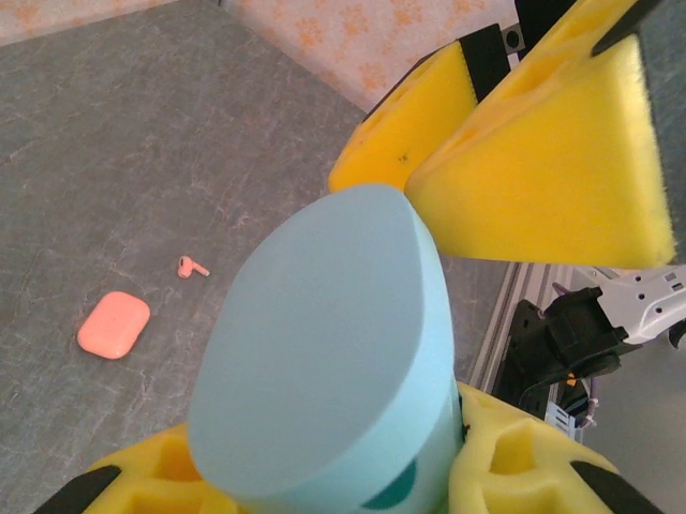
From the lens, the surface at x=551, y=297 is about 656 mm away.
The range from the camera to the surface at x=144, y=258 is 435 mm.
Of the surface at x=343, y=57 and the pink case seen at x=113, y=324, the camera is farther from the surface at x=343, y=57.
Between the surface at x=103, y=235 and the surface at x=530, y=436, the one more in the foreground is the surface at x=530, y=436.
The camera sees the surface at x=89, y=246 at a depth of 420 mm.
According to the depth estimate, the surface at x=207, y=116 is 586 mm from the camera.
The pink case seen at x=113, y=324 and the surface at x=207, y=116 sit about 336 mm from each other.
